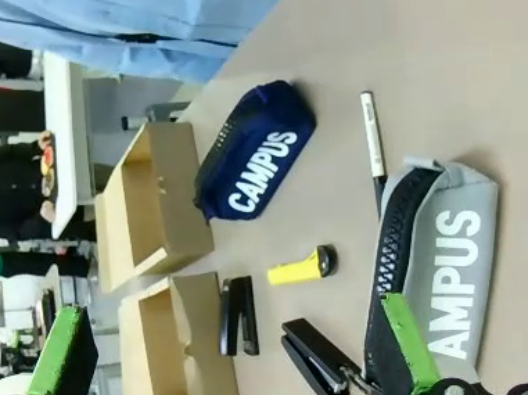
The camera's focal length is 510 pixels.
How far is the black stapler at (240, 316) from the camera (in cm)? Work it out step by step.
True span ≈ 5.1 cm
Edge pixels: (221, 316), (255, 316)
Apparent span = 255 - 221 = 34 px
Depth = focal length * true span / apparent span = 510 * 5.1 / 34 = 76.5 cm
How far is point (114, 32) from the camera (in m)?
0.775
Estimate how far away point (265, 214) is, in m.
0.695
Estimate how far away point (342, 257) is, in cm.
55.0
